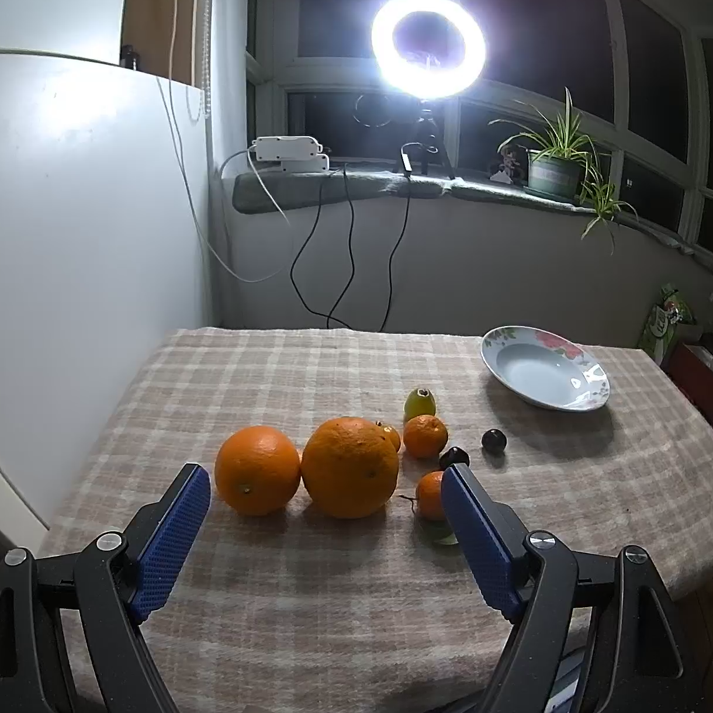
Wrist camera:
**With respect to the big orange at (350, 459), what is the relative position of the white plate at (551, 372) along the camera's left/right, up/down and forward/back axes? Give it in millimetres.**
right by 280 / up by 57 / forward by 171

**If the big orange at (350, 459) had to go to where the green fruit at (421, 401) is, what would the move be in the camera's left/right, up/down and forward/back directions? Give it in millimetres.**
right by 76 / up by 29 / forward by 102

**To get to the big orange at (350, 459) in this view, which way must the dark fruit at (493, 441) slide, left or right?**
left

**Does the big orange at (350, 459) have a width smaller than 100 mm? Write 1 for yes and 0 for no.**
1

